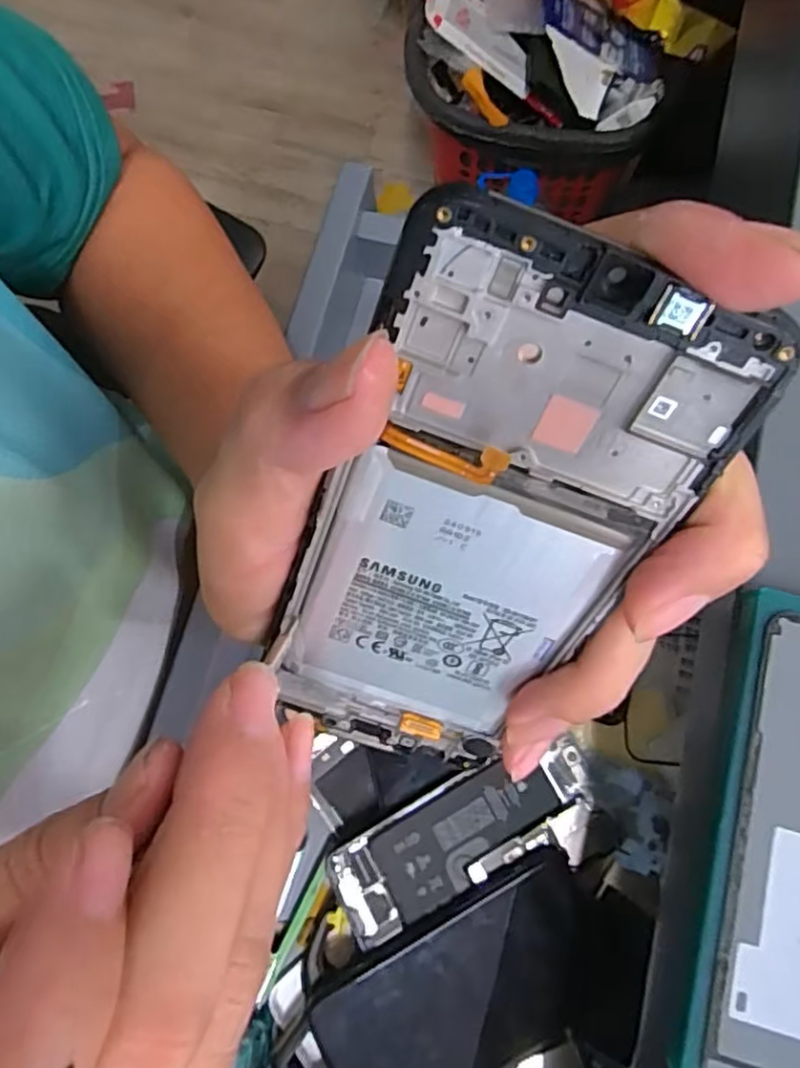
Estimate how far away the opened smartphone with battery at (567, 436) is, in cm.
15.2
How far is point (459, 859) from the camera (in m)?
0.366
